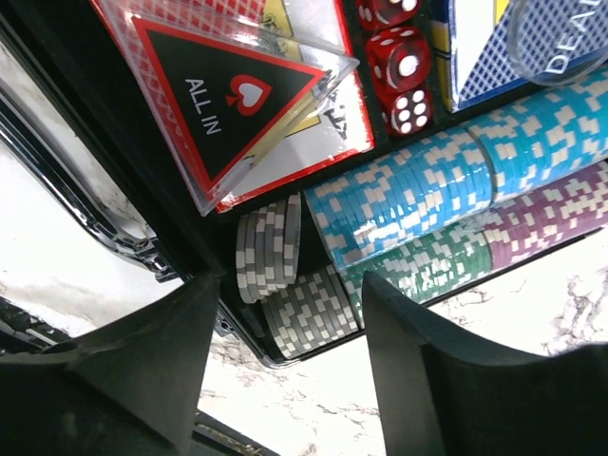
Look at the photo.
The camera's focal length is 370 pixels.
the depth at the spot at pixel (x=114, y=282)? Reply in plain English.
The estimated depth of the spot at pixel (x=114, y=282) from the camera is 0.183 metres.
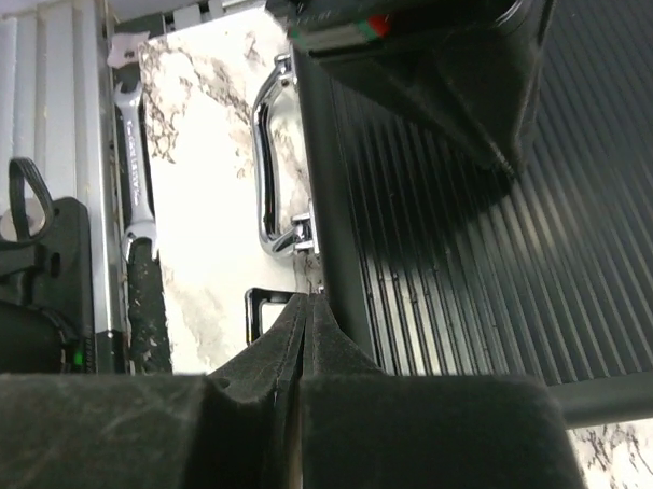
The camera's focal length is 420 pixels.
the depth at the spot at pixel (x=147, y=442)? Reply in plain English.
The estimated depth of the spot at pixel (x=147, y=442) from the camera is 0.031 metres.
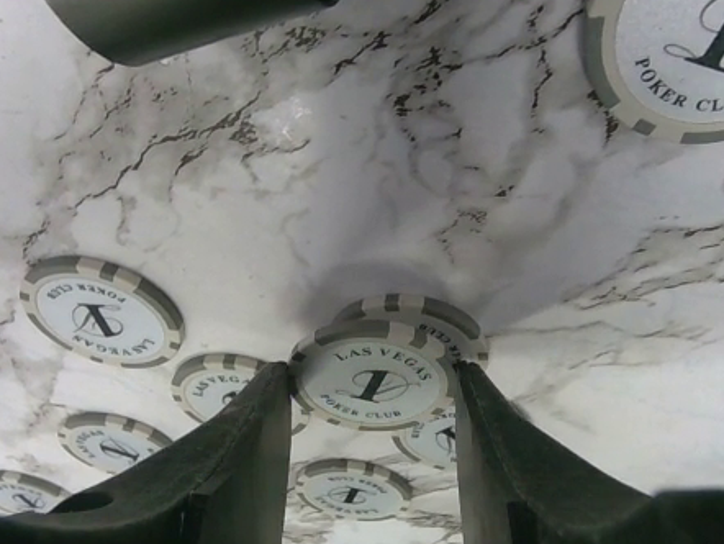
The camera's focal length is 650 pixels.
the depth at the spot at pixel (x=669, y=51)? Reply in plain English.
The estimated depth of the spot at pixel (x=669, y=51) from the camera is 0.097 metres.
